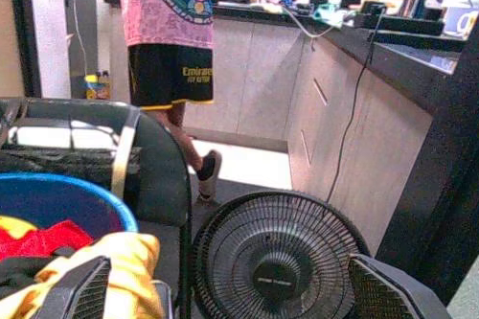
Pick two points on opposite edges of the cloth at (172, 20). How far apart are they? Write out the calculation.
Actual span ≈ 29.3 cm
Edge pixels: (124, 20), (211, 20)
Span in pixels = 211 − 124 = 87 px
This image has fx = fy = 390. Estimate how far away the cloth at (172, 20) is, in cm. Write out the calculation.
Depth = focal length × actual span ÷ span in pixels = 390 × 29.3 ÷ 87 = 131.3 cm
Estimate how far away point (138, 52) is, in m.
1.29
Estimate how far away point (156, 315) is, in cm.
38.3
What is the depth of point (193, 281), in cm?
74.0
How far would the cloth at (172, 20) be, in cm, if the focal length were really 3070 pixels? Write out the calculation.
Depth = focal length × actual span ÷ span in pixels = 3070 × 29.3 ÷ 87 = 1033.9 cm
